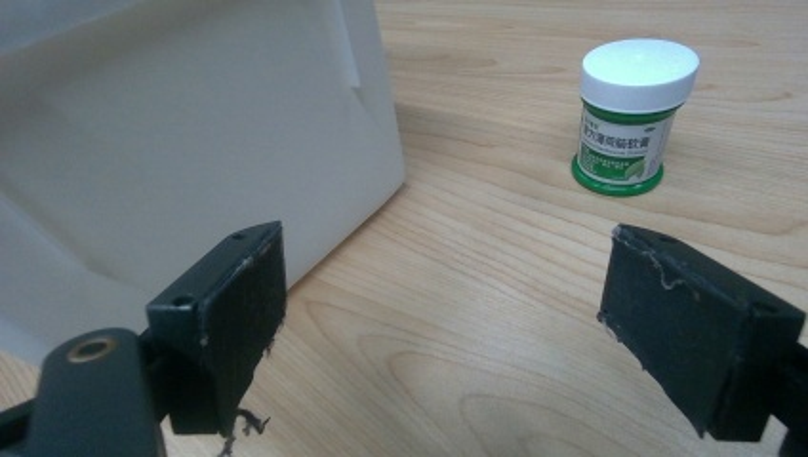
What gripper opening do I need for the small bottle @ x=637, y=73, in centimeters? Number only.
3.4
